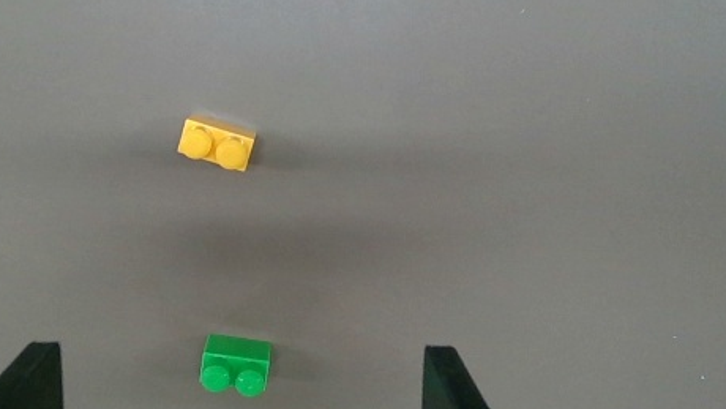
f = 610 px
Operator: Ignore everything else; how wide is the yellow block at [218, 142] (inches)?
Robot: 1.6 in
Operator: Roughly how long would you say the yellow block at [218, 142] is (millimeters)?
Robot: 61 mm
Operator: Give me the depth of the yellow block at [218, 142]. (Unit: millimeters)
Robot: 535 mm
